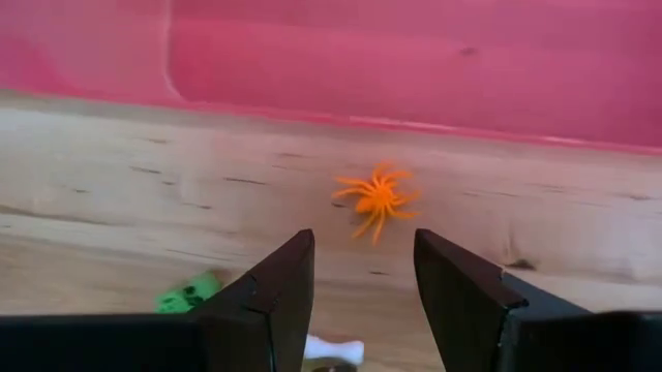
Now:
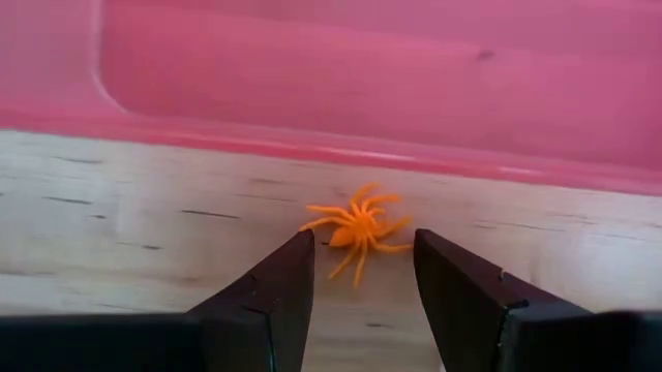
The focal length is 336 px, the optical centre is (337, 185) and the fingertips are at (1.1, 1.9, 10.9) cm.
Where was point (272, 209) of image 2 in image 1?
[307, 179]
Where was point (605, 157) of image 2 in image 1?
[582, 133]
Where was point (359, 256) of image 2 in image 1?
[377, 220]
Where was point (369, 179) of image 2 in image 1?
[385, 155]
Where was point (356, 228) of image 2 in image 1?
[376, 198]
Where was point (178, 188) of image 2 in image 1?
[229, 161]
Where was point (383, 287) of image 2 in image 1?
[398, 246]
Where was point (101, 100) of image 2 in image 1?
[166, 90]
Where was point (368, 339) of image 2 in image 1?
[385, 288]
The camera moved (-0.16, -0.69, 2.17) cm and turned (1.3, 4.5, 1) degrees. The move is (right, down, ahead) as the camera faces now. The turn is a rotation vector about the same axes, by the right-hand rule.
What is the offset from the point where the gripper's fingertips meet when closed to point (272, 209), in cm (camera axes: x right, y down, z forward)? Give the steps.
Match in image 1: (307, 179)
Lens distortion: small
With the camera's turn undone = (307, 179) rotated by (-1.3, -4.5, -1) degrees = (280, 187)
Shift in y = 187 - 209 = -22 px
Pixels from centre = 187 - 185 = 2 px
Depth = (focal length * move down - pixels from centre * move ahead) / shift = (336 * (-0.69) - 2 * 2.17) / (-22) = (-231.84 - 4.34) / (-22) = -236.18 / (-22) = 10.7 cm
Right of the camera = (x - centre x) * depth / focal length = (272 - 337) * 10.7 / 336 = -2.1 cm
Down from the camera = (y - centre y) * depth / focal length = (209 - 185) * 10.7 / 336 = 0.8 cm
From the fingertips = (right, down, depth) - fingertips = (-2.1, 0.8, 10.7) - (1.1, 1.9, 10.9) = (-3.2, -1.1, -0.2) cm
Between the fingers? maybe
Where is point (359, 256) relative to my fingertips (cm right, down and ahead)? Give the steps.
Match in image 1: (377, 220)
Lens distortion: small
With the camera's turn undone = (377, 220) rotated by (-1.3, -4.5, -1) degrees = (351, 227)
Shift in y = 227 - 256 = -29 px
Pixels from centre = 227 - 185 = 42 px
Depth = (focal length * move down - pixels from centre * move ahead) / shift = (336 * (-0.69) - 42 * 2.17) / (-29) = (-231.84 - 91.14) / (-29) = -322.98 / (-29) = 11.1 cm
Right of the camera = (x - centre x) * depth / focal length = (359 - 337) * 11.1 / 336 = 0.7 cm
Down from the camera = (y - centre y) * depth / focal length = (256 - 185) * 11.1 / 336 = 2.3 cm
From the fingertips = (right, down, depth) - fingertips = (0.7, 2.3, 11.1) - (1.1, 1.9, 10.9) = (-0.4, 0.4, 0.2) cm
Between the fingers? yes
